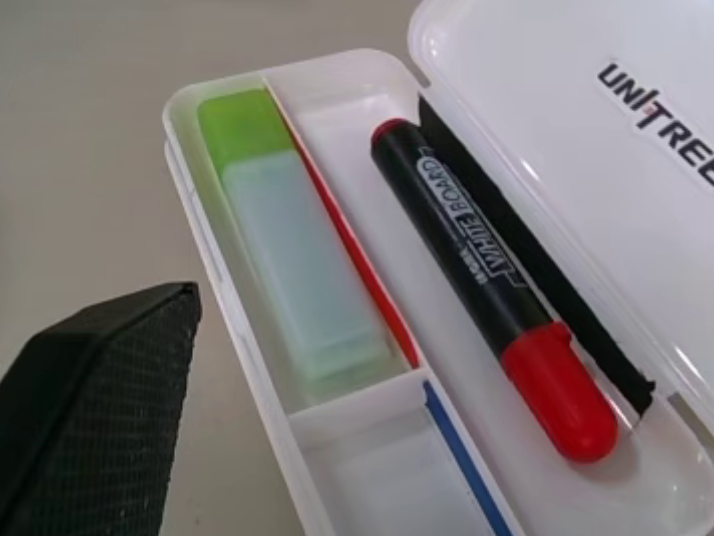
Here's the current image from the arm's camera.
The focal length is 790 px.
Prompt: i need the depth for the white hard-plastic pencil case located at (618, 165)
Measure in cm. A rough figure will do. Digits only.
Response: 21

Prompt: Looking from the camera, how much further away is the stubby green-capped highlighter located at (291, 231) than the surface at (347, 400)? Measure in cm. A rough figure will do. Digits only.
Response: 3

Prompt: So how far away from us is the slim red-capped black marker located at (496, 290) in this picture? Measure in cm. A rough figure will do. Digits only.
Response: 21

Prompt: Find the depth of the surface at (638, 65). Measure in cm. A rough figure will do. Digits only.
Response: 21

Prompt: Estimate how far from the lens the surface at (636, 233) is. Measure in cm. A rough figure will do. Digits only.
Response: 21

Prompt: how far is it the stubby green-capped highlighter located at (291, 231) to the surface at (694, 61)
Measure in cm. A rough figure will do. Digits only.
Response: 12

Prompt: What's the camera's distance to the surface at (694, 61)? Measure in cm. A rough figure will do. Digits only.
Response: 20

